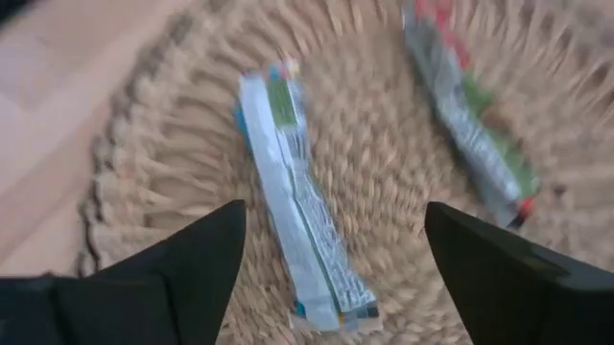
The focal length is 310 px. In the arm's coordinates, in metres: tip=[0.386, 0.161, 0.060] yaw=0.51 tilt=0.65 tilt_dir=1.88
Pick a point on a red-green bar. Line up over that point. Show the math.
Red-green bar: at (469, 128)
Going straight down, the gripper lands at: (320, 229)
Gap right in the picture ≈ 0.083 m
Gap up in the picture ≈ 0.056 m
Picture right, in the arm's axes = (cos(yaw), sin(yaw)) = (cos(0.51), sin(0.51)) = (0.873, 0.488)
Picture up, in the arm's axes = (-sin(yaw), cos(yaw)) = (-0.488, 0.873)
Move = gap right × picture right + gap up × picture up = 0.083 × (0.873, 0.488) + 0.056 × (-0.488, 0.873) = (0.045, 0.089) m
New position = tip + move = (0.386, 0.161) + (0.045, 0.089) = (0.431, 0.250) m
Length of the move = √(0.045² + 0.089²) = 0.100 m
Lined up already (within 0.02 m)? 0.100 ≥ 0.02, so no
